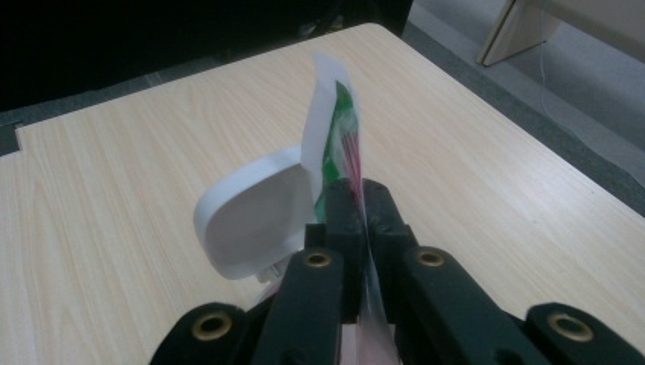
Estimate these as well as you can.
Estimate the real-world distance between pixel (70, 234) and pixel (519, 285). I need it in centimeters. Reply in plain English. Pixel (70, 234) and pixel (519, 285) sit about 42.0cm from each other.
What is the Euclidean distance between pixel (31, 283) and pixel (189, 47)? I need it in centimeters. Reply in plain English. Measured point to point, pixel (31, 283) and pixel (189, 47) are 56.6cm apart.
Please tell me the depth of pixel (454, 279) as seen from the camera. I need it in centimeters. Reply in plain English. The image puts pixel (454, 279) at a depth of 6.3cm.
